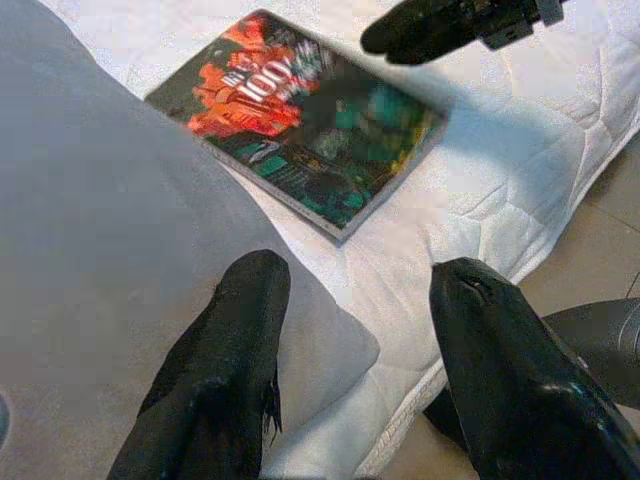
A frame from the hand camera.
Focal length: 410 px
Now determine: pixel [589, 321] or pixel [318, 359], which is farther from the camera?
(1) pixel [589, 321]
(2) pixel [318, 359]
(1)
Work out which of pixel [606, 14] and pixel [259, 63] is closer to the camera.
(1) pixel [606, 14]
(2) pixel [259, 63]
(2)
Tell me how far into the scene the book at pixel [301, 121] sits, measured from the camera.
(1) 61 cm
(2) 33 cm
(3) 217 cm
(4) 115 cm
(2)
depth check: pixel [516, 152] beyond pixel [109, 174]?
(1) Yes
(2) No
(1)
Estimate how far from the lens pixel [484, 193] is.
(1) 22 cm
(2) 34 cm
(2)
